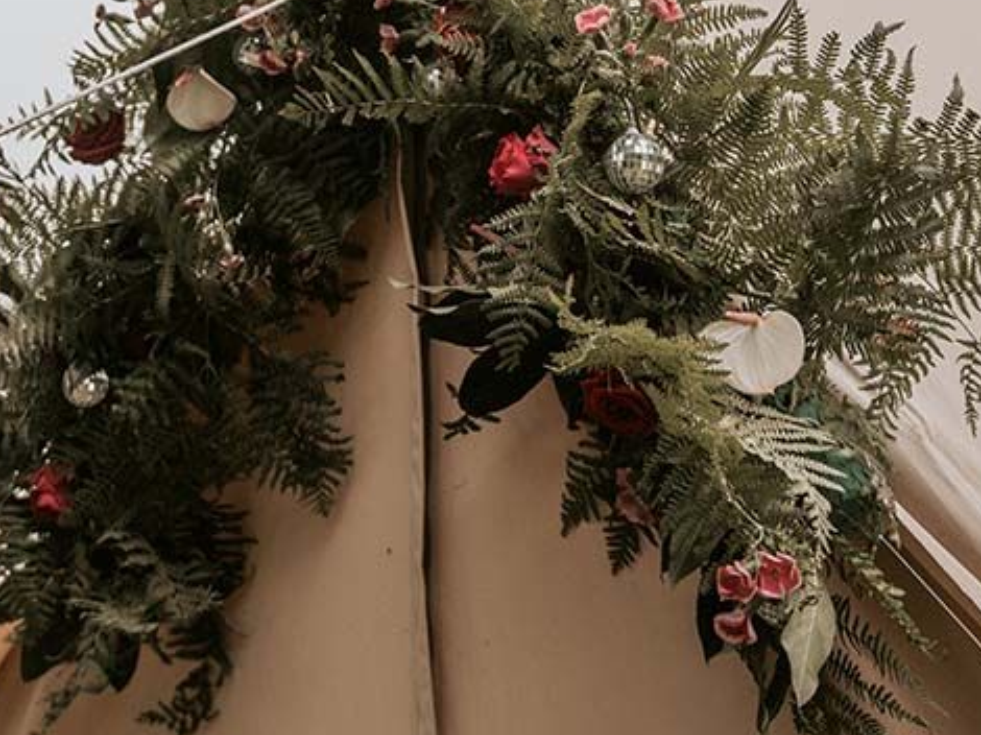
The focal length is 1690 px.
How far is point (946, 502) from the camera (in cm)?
167.9
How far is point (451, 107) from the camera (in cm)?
176.8
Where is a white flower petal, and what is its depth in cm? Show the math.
Position in the image: (760, 349)
Edge pixels: (706, 337), (802, 349)
Apparent size = sqrt((802 - 706)**2 + (349 - 337)**2) = 97 px
Physical size ~ 8.7 cm
Distance = focal length * physical size / apparent size = 1690 * 8.7 / 97 = 151.6 cm
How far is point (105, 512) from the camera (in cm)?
189.0
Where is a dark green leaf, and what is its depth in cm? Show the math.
Position in the image: (497, 385)
Edge pixels: (456, 397), (543, 368)
Apparent size = sqrt((543 - 456)**2 + (397 - 368)**2) = 92 px
Physical size ~ 9.1 cm
Distance = focal length * physical size / apparent size = 1690 * 9.1 / 92 = 167.2 cm
